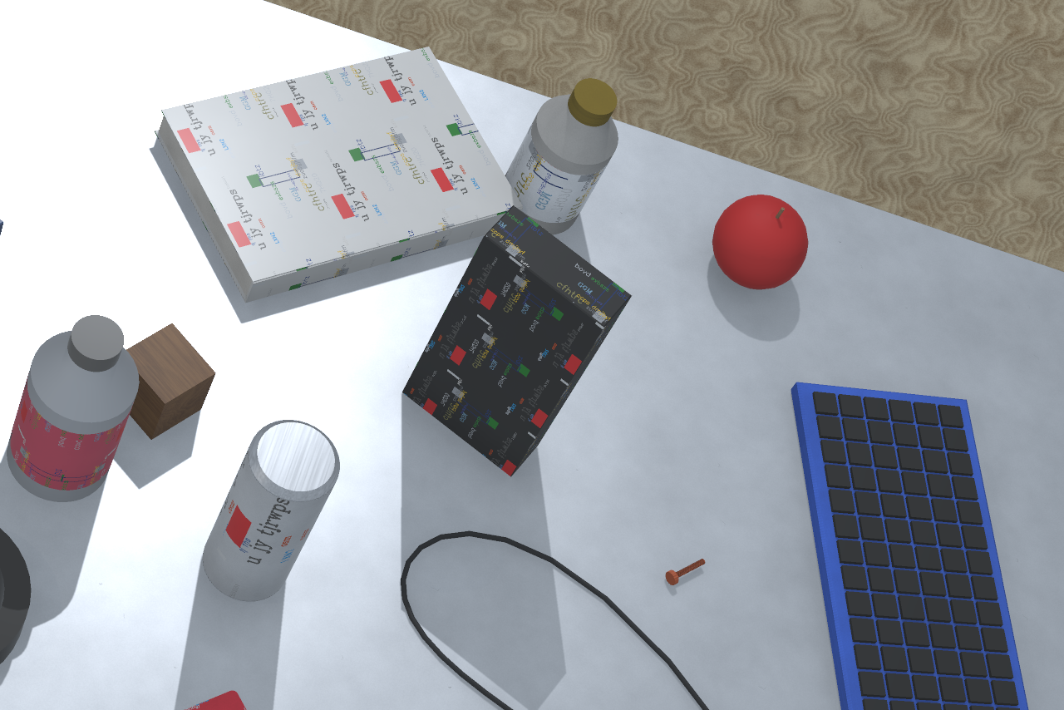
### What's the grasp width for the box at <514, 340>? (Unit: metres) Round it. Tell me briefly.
Something like 0.1 metres.

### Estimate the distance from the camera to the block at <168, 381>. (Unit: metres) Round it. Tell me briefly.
About 1.5 metres from the camera.

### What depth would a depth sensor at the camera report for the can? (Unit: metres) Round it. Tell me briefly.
The camera is 1.4 metres from the can.

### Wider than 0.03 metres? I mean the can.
yes

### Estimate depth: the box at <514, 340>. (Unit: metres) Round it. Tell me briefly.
Somewhere near 1.5 metres.

